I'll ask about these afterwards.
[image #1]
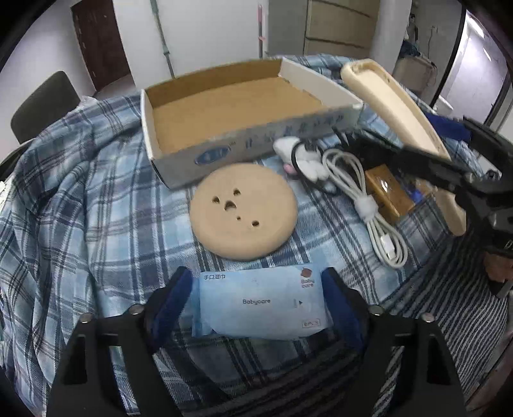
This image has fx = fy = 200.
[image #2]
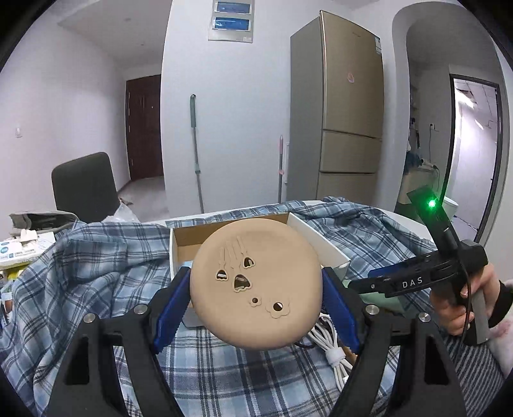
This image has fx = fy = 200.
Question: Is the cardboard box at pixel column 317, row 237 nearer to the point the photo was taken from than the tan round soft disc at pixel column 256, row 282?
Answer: no

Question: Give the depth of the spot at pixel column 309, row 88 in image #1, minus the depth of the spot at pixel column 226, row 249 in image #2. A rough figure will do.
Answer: 14 cm

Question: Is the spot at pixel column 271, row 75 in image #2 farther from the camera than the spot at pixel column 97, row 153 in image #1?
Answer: yes

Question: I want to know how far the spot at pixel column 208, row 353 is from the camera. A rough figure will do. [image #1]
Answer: 10 cm

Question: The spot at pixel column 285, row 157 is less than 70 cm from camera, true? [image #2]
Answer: no

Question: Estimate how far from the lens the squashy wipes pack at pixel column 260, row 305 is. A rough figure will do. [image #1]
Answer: 10 cm

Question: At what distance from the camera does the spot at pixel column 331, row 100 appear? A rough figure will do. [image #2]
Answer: 90 cm

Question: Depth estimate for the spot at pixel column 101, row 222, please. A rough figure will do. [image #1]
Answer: 15 cm

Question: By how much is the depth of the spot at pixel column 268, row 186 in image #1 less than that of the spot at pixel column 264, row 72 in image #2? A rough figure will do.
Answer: 101 cm

